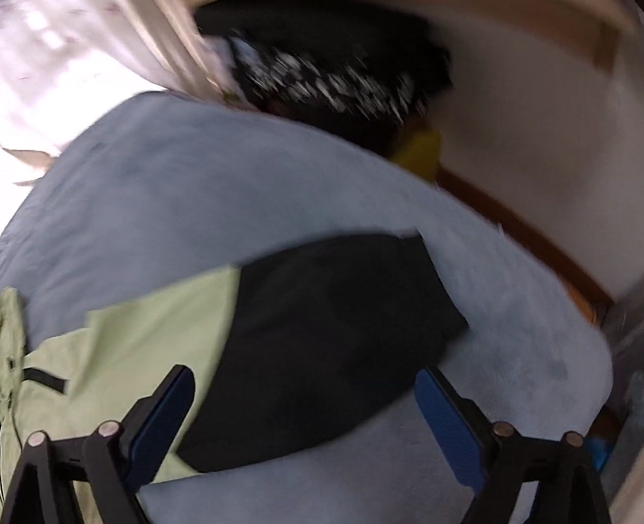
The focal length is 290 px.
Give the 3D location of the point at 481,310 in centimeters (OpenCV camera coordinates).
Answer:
(14.1, 4.0, 22.5)

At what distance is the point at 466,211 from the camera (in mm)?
281

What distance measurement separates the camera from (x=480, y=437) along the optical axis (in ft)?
0.205

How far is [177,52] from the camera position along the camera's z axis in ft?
2.708

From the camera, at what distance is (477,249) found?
25.6cm

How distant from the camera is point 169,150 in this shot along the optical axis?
17.79 inches

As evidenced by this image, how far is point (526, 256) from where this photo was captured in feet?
0.802

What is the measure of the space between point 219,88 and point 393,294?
4.057 ft

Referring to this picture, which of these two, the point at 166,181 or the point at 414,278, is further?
the point at 166,181

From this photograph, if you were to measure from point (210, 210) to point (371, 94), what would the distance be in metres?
0.457

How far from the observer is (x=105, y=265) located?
0.352m

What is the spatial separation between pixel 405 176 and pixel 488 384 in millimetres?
236

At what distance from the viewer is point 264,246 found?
298 millimetres

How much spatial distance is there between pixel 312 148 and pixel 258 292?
0.682 ft

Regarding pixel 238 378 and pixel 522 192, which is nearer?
pixel 238 378

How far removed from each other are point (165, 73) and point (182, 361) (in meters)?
1.126

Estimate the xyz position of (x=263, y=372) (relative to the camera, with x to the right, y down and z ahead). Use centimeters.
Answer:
(-4.8, 9.1, 22.6)

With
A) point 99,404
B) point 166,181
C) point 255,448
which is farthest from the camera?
point 166,181

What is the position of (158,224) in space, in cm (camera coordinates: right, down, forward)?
(-22.6, -5.6, 35.7)

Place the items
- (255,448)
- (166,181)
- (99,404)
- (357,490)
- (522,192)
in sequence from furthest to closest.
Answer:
1. (522,192)
2. (166,181)
3. (99,404)
4. (255,448)
5. (357,490)

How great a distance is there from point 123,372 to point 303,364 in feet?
0.695

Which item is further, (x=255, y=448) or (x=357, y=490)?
(x=255, y=448)

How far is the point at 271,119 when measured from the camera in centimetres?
43.2
